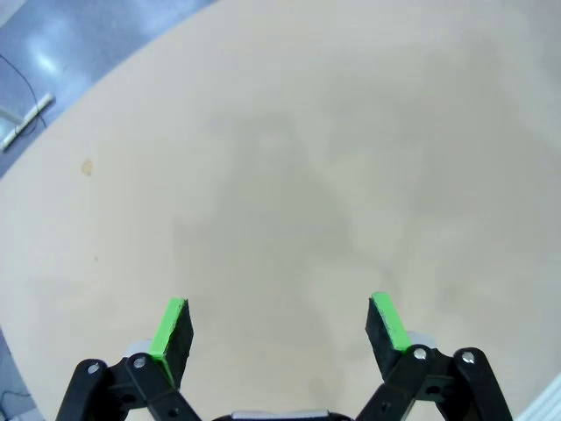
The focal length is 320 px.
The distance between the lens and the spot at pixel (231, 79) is 12.0 inches.
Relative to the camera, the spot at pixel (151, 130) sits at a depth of 12.2 inches.
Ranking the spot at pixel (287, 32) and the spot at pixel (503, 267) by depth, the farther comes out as the spot at pixel (287, 32).
